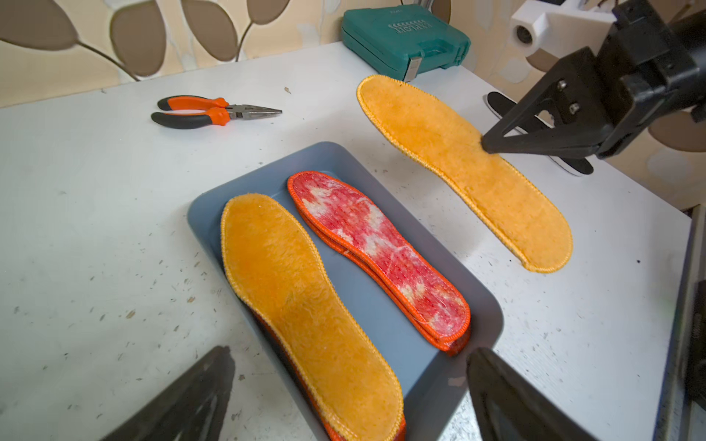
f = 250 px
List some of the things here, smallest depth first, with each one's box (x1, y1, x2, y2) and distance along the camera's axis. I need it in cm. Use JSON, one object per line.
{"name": "gray plastic tray", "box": [188, 142, 503, 441], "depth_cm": 22.0}
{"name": "red insole", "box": [288, 172, 470, 355], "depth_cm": 27.1}
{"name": "orange-black pliers", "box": [151, 95, 282, 129], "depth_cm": 33.6}
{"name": "green plastic case", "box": [341, 4, 470, 81], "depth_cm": 47.8}

